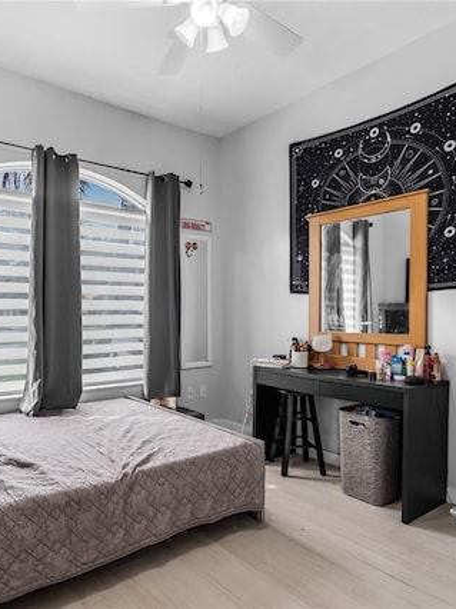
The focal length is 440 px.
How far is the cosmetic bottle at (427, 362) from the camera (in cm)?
264.1
